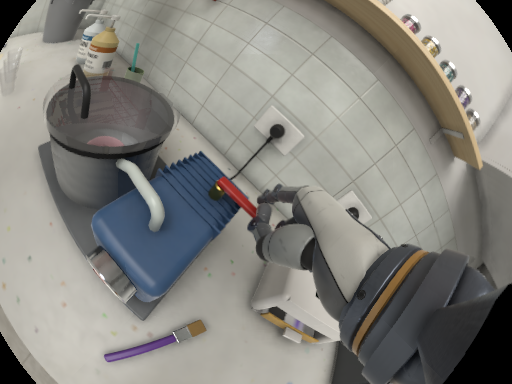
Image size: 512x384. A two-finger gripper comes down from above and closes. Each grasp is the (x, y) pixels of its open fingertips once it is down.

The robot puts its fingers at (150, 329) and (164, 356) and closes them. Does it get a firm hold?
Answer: Yes

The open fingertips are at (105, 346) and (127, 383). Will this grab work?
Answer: No

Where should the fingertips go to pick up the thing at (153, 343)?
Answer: [[150, 333], [162, 354]]

